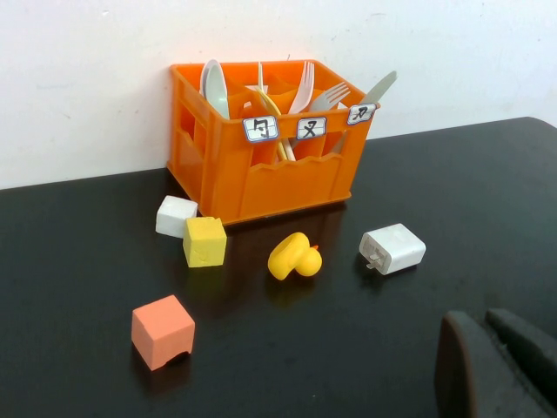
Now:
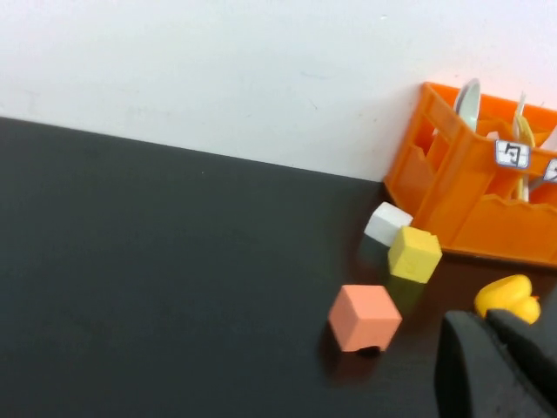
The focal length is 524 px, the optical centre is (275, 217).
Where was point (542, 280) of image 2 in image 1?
[327, 218]
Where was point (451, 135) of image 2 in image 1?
[205, 120]
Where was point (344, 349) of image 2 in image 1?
[152, 368]
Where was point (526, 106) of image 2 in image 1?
[273, 63]
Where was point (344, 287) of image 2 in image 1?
[134, 312]
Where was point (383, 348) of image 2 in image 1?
[190, 351]
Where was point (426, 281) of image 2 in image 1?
[221, 263]
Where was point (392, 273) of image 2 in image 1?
[189, 265]
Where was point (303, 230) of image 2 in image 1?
[91, 252]
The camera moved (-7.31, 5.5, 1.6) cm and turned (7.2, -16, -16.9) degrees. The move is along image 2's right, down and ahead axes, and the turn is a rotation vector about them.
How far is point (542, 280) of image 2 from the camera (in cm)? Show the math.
Same point in image 1: (327, 218)
Lens distortion: small
With the camera's turn undone = (327, 218) rotated by (-7.2, 16, 16.9) degrees = (469, 325)
Disparity in x = 469 - 542 = -73 px
Pixels from centre = 469 - 275 = 194 px
Depth = (focal length * move right - pixels from centre * move ahead) / disparity = (524 * (-7.31) - 194 * 1.6) / (-73) = (-3830.44 - 310.4) / (-73) = -4140.84 / (-73) = 56.7 cm
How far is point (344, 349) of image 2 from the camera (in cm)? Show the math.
Same point in image 1: (152, 368)
Lens distortion: small
With the camera's turn undone = (152, 368) rotated by (-7.2, 16, 16.9) degrees = (249, 413)
Disparity in x = 249 - 344 = -95 px
Pixels from centre = 249 - 275 = -26 px
Depth = (focal length * move right - pixels from centre * move ahead) / disparity = (524 * (-7.31) - (-26) * 1.6) / (-95) = (-3830.44 - (-41.6)) / (-95) = -3788.84 / (-95) = 39.9 cm
